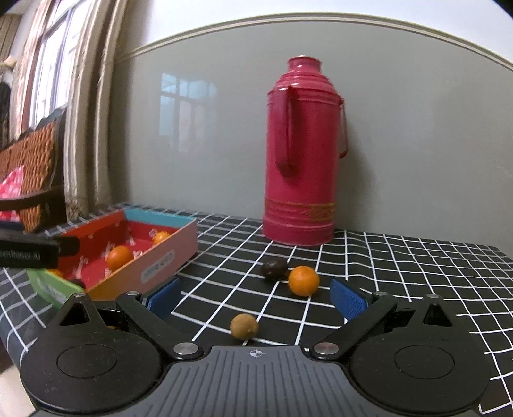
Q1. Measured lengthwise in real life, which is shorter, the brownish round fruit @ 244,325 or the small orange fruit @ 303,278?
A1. brownish round fruit

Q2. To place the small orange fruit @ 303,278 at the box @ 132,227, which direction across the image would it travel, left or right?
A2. left

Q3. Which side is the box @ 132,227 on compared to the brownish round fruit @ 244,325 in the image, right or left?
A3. left

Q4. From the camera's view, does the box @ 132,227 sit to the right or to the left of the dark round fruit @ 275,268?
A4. left

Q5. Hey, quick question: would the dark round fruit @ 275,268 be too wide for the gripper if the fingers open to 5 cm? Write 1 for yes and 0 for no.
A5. 0

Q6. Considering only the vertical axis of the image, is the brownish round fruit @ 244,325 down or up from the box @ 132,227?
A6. down

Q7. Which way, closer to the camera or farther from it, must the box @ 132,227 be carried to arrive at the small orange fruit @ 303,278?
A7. closer

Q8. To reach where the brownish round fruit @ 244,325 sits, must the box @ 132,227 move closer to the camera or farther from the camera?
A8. closer

